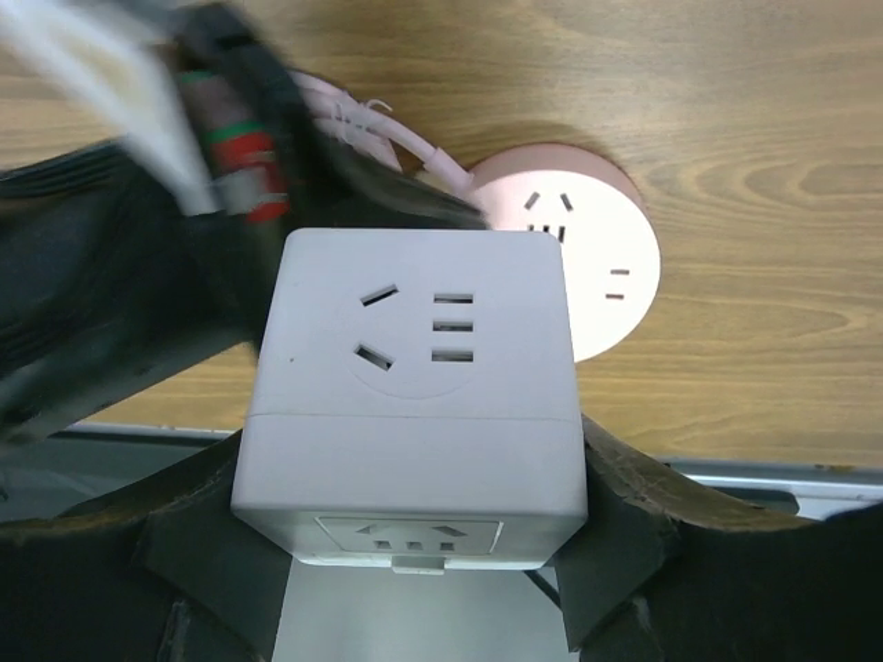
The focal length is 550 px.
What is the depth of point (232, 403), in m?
0.365
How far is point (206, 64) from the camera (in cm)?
11.7
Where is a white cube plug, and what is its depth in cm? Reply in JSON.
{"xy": [411, 437], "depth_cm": 9.4}
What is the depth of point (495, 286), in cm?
10.9
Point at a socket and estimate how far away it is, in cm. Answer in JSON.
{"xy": [559, 192], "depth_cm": 21.4}
